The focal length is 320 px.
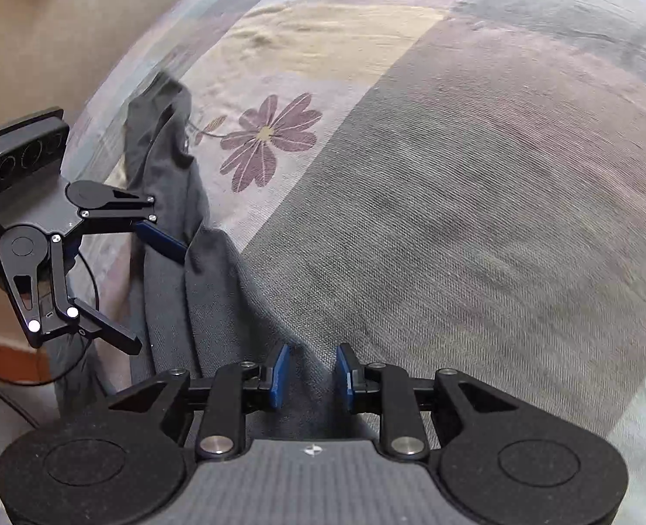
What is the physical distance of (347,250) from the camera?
180 mm

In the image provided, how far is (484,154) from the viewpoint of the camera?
157mm

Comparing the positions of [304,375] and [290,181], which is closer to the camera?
[304,375]

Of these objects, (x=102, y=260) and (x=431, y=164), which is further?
(x=102, y=260)

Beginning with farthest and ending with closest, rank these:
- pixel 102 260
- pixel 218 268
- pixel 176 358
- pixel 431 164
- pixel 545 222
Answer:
pixel 102 260
pixel 218 268
pixel 176 358
pixel 431 164
pixel 545 222

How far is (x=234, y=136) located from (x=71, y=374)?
33.7 centimetres

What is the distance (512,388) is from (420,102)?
0.578 feet

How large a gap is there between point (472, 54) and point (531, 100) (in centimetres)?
6.0

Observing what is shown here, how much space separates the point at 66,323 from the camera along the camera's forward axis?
14.6 cm

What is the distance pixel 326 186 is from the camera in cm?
20.1

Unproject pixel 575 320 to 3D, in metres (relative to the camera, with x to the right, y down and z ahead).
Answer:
(0.117, 0.025, 0.114)

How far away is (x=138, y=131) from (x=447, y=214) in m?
0.434

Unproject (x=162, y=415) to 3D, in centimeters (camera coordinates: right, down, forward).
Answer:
(-3.7, 3.5, 6.1)

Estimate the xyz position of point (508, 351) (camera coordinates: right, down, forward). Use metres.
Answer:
(0.085, 0.039, 0.126)

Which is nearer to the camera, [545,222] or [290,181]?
[545,222]

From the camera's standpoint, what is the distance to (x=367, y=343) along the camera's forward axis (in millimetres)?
156

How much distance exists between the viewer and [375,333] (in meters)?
0.157

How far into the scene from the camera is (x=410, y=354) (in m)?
0.146

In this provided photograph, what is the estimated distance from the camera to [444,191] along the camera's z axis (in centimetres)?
16.3

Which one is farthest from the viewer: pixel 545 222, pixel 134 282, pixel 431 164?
pixel 134 282

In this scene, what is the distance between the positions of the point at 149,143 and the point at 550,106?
0.413 m

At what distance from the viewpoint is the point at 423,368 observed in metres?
0.141

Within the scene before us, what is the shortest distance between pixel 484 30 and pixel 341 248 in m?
0.211
